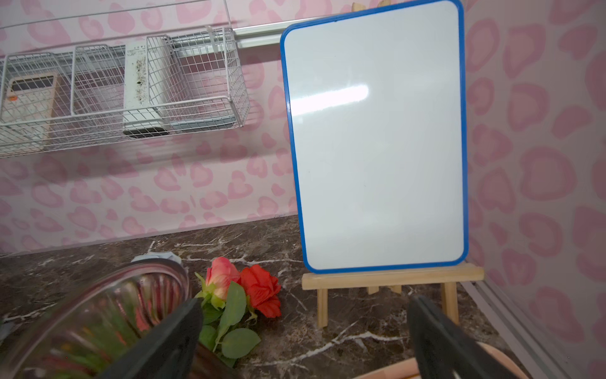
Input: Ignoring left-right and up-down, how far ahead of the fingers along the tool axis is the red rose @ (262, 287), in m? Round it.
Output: 0.17
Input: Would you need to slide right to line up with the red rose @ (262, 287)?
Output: no
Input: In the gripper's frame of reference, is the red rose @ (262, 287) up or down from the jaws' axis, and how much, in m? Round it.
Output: down by 0.19
